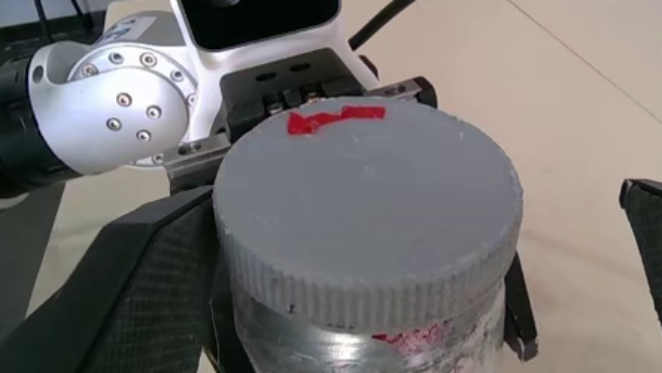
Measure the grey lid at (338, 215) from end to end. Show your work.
Physical span ≈ 4.3 cm
Endpoints: (216, 215), (521, 215)
Span in the image = 521 - 216 = 305 px
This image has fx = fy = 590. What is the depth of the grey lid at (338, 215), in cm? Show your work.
Distance from the camera = focal length × physical span / span in the image = 590 × 4.3 / 305 = 8.3 cm
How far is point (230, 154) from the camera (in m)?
0.095
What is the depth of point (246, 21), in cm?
15.5
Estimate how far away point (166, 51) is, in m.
0.224
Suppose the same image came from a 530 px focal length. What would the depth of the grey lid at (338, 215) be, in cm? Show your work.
Distance from the camera = focal length × physical span / span in the image = 530 × 4.3 / 305 = 7.5 cm
